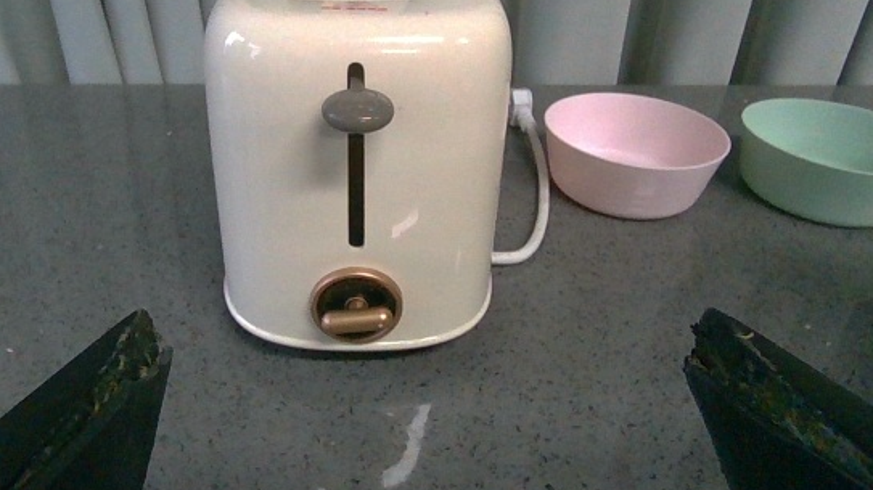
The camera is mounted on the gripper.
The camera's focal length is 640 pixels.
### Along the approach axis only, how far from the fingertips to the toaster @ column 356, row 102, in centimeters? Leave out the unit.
11.8

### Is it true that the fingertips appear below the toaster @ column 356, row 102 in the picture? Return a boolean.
true

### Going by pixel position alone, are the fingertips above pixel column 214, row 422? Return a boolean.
true

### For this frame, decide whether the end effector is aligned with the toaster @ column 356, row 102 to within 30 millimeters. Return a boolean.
true

